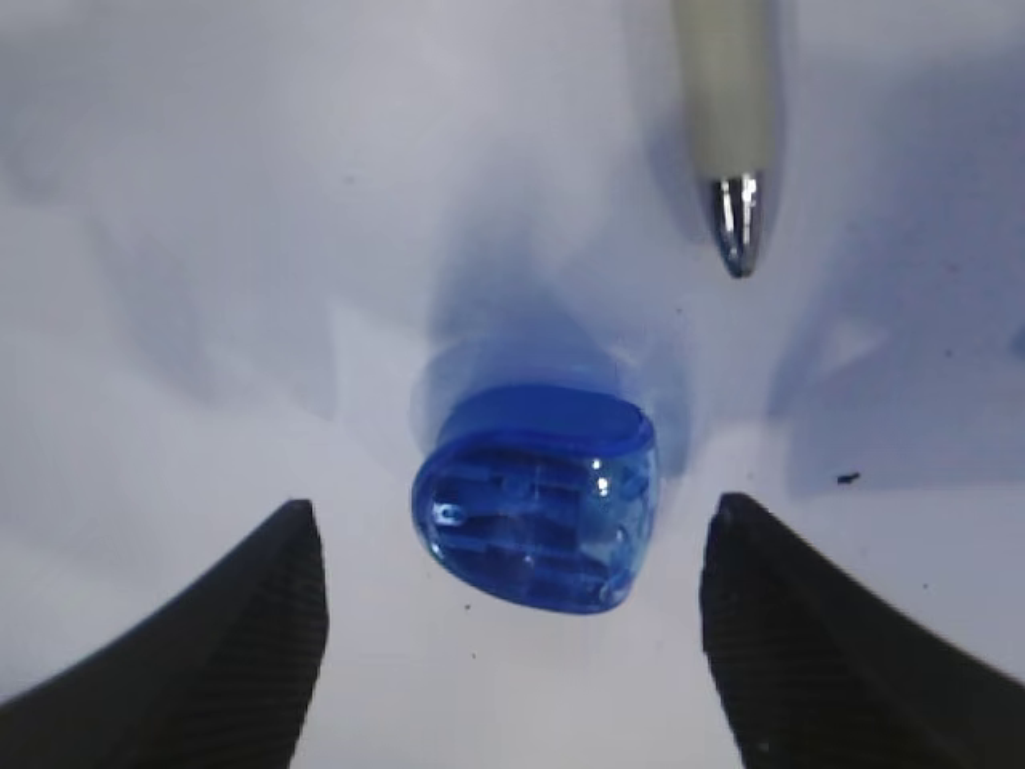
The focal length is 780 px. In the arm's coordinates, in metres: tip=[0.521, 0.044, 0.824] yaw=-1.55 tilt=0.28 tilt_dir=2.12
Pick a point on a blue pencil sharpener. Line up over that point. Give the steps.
Blue pencil sharpener: at (537, 505)
Going straight down, the gripper lands at: (515, 495)
Offset right in the picture ~ 0.003 m
Offset up in the picture ~ -0.002 m
Picture right, in the arm's axes = (cos(yaw), sin(yaw)) = (cos(-1.55), sin(-1.55)) = (0.021, -1.000)
Picture up, in the arm's axes = (-sin(yaw), cos(yaw)) = (1.000, 0.021)
Move = offset right * picture right + offset up * picture up = 0.003 * (0.021, -1.000) + (-0.002) * (1.000, 0.021) = (-0.002, -0.003) m
New position = tip + move = (0.521, 0.044) + (-0.002, -0.003) = (0.519, 0.041) m
Length of the move = sqrt((-0.002)**2 + (-0.003)**2) = 0.004 m
Lined up already (within 0.02 m)? 0.004 < 0.02, so yes
